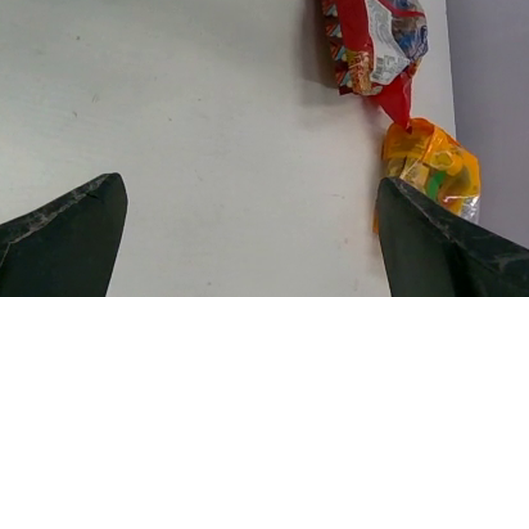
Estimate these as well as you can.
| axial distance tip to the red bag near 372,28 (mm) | 344 |
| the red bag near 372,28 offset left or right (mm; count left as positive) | -117 |
